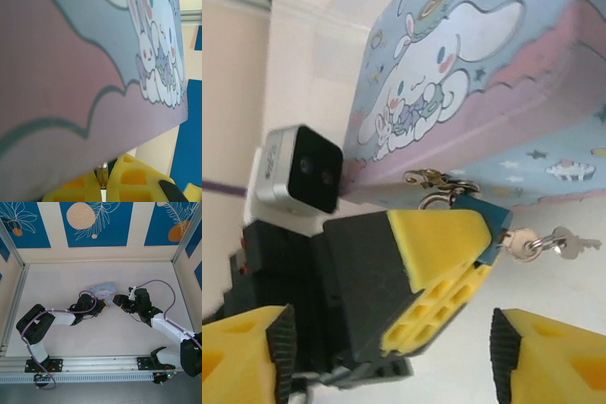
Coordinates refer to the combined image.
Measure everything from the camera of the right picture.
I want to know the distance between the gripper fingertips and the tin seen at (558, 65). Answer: The gap is 8.3 centimetres.
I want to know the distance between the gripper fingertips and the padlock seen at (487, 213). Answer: The gap is 9.0 centimetres.
